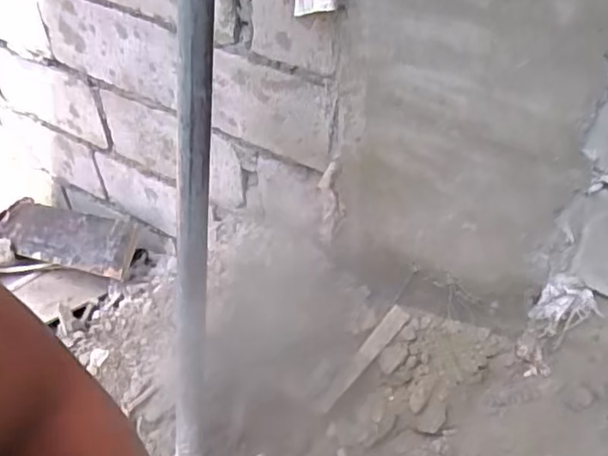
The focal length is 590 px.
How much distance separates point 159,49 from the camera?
1.108 meters

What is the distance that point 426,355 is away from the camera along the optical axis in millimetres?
1151

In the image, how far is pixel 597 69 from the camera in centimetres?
71.2

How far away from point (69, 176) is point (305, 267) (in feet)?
2.564

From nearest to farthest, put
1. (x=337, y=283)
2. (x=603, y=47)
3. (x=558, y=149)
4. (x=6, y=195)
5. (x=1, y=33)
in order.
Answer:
(x=603, y=47) → (x=558, y=149) → (x=337, y=283) → (x=1, y=33) → (x=6, y=195)

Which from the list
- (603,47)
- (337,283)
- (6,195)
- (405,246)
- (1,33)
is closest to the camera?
(603,47)

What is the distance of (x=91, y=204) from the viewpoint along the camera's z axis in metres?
1.672

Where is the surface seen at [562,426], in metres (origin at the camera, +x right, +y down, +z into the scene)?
(0.455, 0.350, 1.048)

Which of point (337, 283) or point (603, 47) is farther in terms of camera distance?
point (337, 283)

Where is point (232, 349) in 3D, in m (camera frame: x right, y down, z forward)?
(-0.154, 0.260, 1.276)

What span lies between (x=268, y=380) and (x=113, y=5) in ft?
2.615

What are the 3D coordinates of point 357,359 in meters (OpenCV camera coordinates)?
(0.108, 0.263, 1.191)

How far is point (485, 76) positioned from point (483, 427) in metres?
0.654

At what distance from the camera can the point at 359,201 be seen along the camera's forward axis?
111.7 centimetres

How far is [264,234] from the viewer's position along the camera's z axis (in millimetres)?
1328

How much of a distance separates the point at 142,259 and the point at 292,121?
0.735 metres

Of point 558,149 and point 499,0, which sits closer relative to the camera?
point 499,0

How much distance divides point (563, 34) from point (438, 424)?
734 millimetres

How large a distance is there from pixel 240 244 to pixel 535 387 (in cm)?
67.3

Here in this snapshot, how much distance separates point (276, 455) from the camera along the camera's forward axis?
1.183 metres

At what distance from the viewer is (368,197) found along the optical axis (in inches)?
43.07

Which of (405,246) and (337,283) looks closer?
(405,246)

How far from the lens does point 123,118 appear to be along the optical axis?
1.341 m
